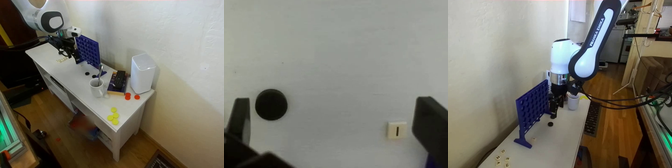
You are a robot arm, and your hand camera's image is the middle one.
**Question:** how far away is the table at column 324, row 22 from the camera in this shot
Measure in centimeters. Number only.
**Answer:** 27.5

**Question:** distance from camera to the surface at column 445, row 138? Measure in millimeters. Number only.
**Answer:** 144

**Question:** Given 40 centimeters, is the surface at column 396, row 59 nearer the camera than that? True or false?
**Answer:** true

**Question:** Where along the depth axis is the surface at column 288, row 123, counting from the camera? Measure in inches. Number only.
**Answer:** 12.1

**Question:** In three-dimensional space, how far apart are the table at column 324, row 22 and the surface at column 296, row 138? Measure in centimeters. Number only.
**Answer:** 12.2

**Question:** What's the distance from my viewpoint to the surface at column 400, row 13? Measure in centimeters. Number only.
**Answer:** 28.6

